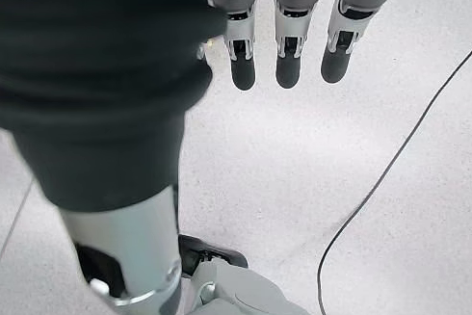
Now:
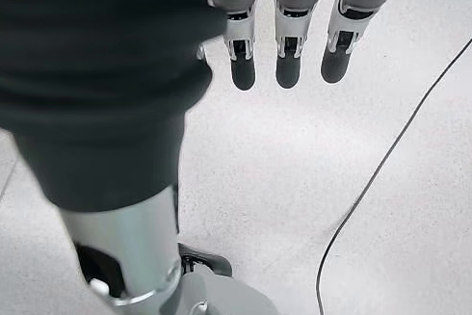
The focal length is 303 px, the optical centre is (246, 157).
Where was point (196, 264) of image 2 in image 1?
[214, 258]
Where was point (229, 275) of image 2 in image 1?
[244, 267]
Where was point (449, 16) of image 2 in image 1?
[457, 20]
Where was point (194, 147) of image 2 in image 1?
[210, 147]
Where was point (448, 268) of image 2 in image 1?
[456, 265]
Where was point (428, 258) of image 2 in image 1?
[436, 255]
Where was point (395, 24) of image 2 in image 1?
[404, 28]
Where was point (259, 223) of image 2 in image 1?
[273, 220]
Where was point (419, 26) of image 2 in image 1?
[428, 30]
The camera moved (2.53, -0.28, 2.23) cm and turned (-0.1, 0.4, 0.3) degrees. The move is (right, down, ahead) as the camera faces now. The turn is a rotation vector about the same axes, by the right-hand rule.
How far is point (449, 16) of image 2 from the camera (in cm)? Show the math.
Same point in image 1: (457, 20)
Lens distortion: small
With the camera's turn undone = (457, 20) rotated by (0.1, -0.4, -0.3) degrees = (453, 19)
Shift in x = 453 - 449 = 4 px, too small to triangulate
Depth ~ 76.5 cm
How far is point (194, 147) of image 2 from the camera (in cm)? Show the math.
Same point in image 1: (210, 147)
Lens distortion: small
With the camera's turn undone = (210, 147) rotated by (0.1, -0.4, -0.3) degrees = (208, 147)
Shift in x = 208 - 194 = 14 px
Pixels from centre = 208 - 246 = -38 px
Depth = (focal length * move right - pixels from centre * move ahead) / shift = (303 * 2.53 - (-38) * 2.23) / 14 = (766.59 - (-84.74)) / 14 = 851.33 / 14 = 60.8 cm
